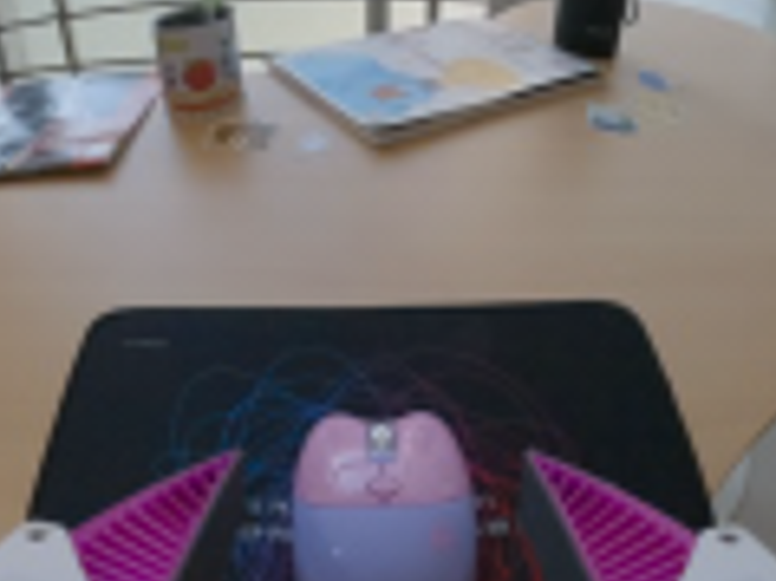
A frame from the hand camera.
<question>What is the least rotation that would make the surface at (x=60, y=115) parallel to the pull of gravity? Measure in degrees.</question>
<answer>90</answer>
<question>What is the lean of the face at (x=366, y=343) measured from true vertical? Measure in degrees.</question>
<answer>89</answer>
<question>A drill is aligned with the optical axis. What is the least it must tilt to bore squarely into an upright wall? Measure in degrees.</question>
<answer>44</answer>
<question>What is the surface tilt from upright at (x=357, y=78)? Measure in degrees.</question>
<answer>90</answer>
